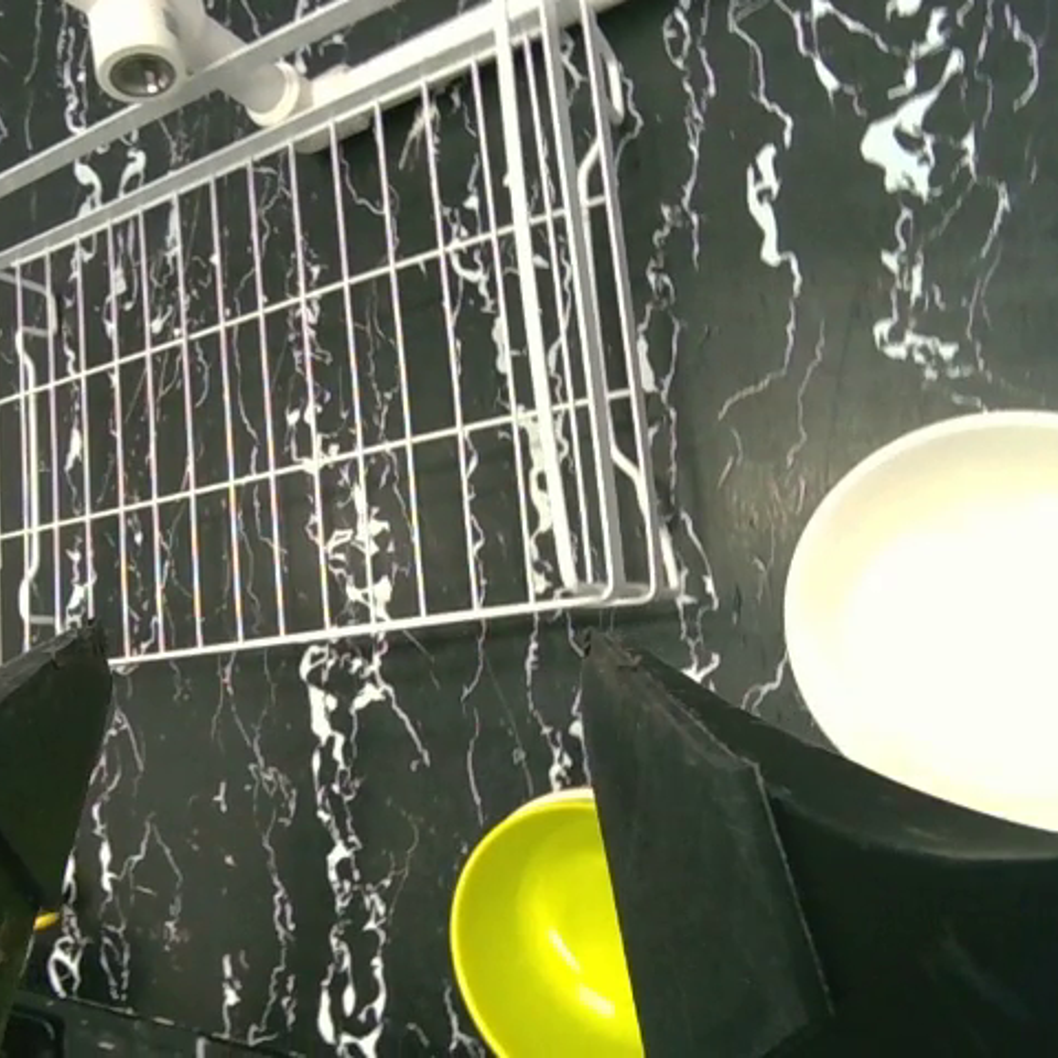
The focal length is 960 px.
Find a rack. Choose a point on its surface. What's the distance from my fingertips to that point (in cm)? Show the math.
Where the fingertips would meet: pixel (336, 652), depth ≈ 14.9 cm
Rack: pixel (265, 424), depth ≈ 54.1 cm
Ahead = object depth - fingertip depth = 54.1 - 14.9 = 39.2 cm
Right of the fingertips ≈ -6.1 cm
Down from the fingertips ≈ -8.2 cm
Distance = √(ahead² + right² + down²) = √(39.2² + (-6.1)² + (-8.2)²) = 40.5 cm
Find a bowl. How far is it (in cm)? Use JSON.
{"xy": [1030, 605], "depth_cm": 28.4}
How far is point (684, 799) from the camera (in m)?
0.099
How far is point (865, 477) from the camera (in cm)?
28.8
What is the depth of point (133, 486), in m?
0.590
